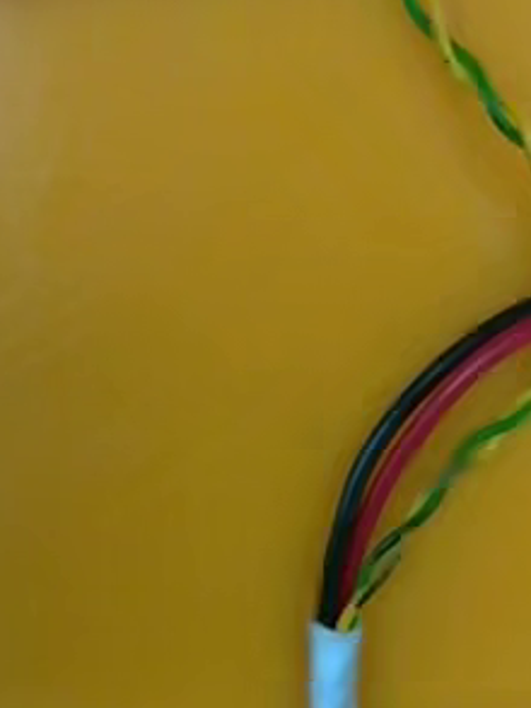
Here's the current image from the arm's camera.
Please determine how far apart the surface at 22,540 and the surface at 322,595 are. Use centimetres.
2.9

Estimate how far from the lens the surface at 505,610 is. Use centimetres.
8.9

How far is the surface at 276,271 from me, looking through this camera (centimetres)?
8.3

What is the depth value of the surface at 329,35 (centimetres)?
7.9

